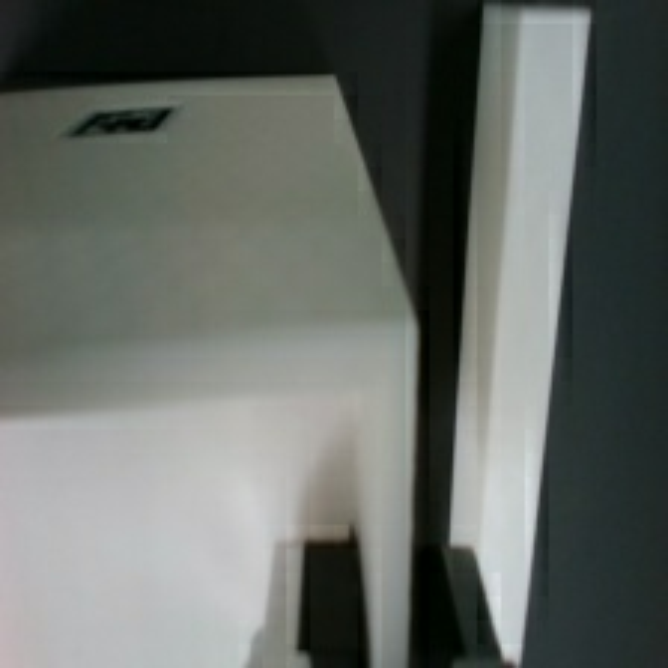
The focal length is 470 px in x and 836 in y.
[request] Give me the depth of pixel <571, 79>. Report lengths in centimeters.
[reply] It's roughly 13.6 cm from the lens.
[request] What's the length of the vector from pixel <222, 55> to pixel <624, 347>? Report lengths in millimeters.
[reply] About 168 mm.
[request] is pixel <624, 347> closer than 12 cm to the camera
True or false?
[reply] false
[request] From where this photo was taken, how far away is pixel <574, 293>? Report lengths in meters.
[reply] It's about 0.185 m away.
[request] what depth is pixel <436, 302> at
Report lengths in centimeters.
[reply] 18.1 cm.
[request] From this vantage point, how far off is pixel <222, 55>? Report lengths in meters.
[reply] It's about 0.155 m away.
